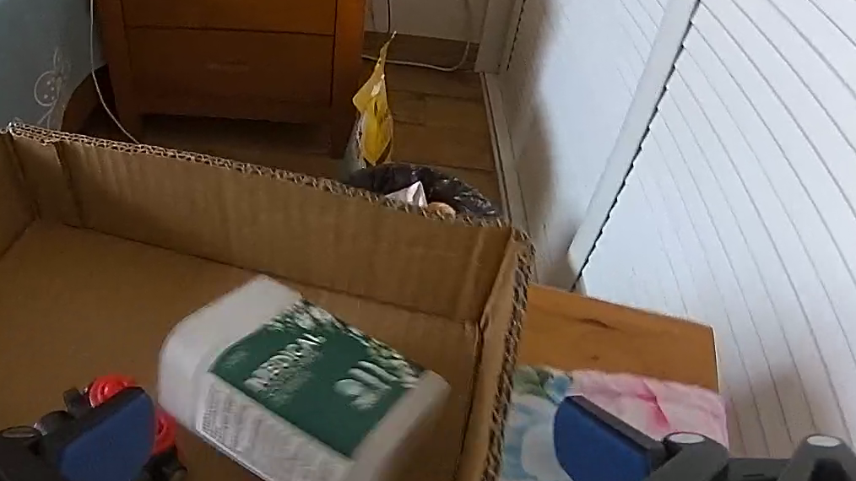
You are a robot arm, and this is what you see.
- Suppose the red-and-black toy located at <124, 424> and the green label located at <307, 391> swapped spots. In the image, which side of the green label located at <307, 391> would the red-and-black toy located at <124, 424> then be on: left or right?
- Right
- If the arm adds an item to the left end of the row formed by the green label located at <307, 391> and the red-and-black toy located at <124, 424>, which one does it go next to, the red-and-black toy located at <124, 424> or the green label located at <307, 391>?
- The red-and-black toy
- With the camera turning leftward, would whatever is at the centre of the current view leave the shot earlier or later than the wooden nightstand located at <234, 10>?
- Earlier
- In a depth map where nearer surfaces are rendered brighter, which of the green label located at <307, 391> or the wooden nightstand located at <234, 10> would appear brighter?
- The green label
